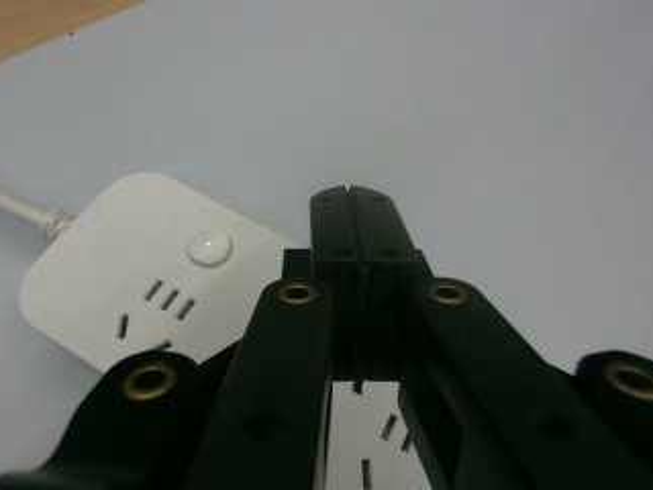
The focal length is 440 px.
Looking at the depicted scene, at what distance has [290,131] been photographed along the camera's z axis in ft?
0.729

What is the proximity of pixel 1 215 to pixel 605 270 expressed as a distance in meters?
0.264

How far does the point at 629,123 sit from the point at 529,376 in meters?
0.246

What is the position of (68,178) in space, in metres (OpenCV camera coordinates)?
(-0.118, -0.030, 0.198)

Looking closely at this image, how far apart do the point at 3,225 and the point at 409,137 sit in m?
0.190

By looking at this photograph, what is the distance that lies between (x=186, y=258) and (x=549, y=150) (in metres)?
0.189

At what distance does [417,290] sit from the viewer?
0.076m

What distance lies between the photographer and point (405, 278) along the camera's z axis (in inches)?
3.21

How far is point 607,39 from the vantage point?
27.9 centimetres

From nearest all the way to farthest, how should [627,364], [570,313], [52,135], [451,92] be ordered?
[627,364] < [570,313] < [52,135] < [451,92]

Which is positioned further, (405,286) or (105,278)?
(105,278)

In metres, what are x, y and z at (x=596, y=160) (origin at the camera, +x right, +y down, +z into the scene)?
(0.139, -0.043, 0.229)

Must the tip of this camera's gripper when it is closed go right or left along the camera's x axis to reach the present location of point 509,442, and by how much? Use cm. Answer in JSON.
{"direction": "right", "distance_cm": 1.8}

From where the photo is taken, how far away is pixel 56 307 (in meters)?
0.137

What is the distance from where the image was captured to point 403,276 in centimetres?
8.1

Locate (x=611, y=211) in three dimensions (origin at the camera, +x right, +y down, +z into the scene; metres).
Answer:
(0.136, -0.016, 0.214)

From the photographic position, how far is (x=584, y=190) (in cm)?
21.9

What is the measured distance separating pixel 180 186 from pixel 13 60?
154 millimetres

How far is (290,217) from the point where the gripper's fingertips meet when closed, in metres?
0.092

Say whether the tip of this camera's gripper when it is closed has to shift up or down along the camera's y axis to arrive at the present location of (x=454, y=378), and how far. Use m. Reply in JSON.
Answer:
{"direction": "down", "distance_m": 0.023}

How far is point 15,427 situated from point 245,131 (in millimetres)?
154

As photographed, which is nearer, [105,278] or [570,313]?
[105,278]

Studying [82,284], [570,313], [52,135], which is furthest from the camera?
[52,135]

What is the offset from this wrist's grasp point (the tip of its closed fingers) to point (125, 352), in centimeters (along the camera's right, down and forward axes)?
(-6.3, 3.7, 2.5)

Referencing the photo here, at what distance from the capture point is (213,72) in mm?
238

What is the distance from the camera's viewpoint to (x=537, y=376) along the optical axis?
0.059 metres

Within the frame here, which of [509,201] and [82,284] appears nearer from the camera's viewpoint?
[82,284]
